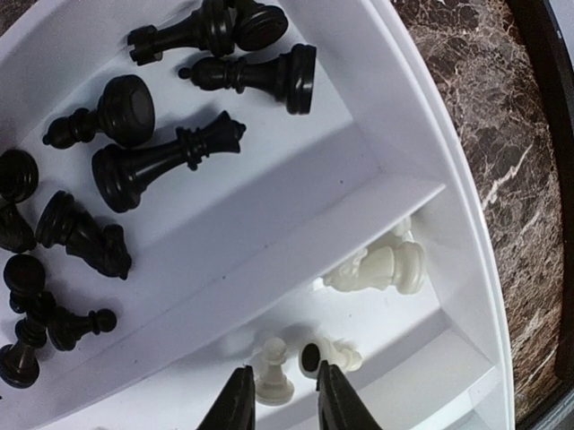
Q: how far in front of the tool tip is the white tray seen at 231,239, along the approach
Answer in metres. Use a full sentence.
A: Looking down the gripper's axis, the fingertips are behind the white tray seen at 231,239 by 0.019 metres.
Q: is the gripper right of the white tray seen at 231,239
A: Yes
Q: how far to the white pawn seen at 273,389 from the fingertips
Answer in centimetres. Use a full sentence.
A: The white pawn seen at 273,389 sits 0.7 centimetres from the gripper's fingertips.
